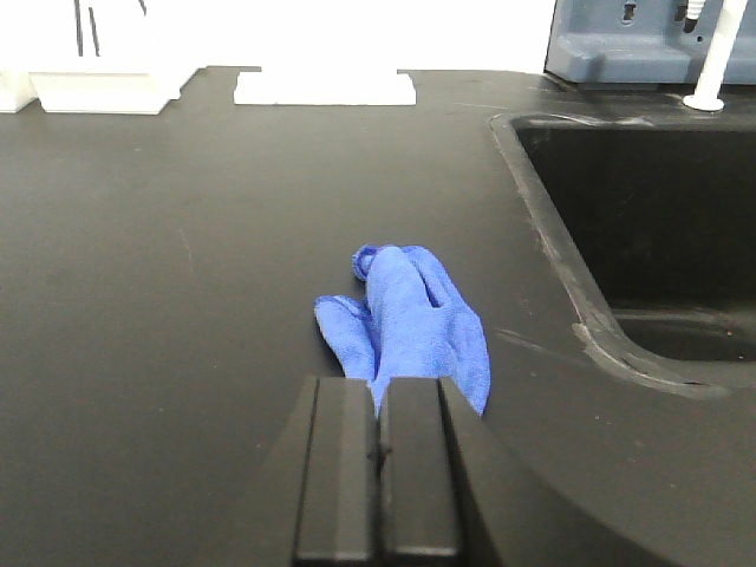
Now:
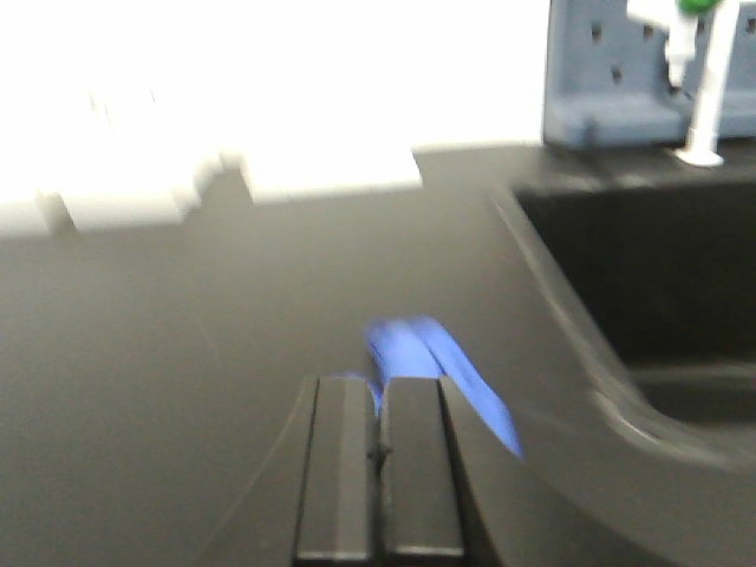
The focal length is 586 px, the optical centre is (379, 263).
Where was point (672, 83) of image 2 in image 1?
[687, 23]
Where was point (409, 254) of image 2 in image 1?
[398, 172]
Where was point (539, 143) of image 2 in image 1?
[541, 73]
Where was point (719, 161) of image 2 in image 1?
[722, 107]
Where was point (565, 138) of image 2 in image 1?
[569, 72]
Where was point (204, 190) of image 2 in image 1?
[183, 83]
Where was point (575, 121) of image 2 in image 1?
[581, 55]
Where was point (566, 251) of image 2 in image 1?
[555, 188]
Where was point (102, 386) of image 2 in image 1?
[63, 272]
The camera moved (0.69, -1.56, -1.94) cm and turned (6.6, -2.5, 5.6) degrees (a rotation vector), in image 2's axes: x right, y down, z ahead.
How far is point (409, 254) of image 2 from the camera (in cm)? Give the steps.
Same point in image 1: (398, 172)
Lens distortion: small
Without the rotation = (398, 172) rotated by (-6.6, 2.5, -5.6) degrees = (418, 237)
Parallax in y = 237 - 254 = -17 px
Pixels from centre = 237 - 263 = -26 px
Depth = (focal length * move down - pixels from centre * move ahead) / parallax = (586 * (-1.56) - (-26) * (-1.94)) / (-17) = (-914.16 - 50.44) / (-17) = -964.6 / (-17) = 56.7 cm
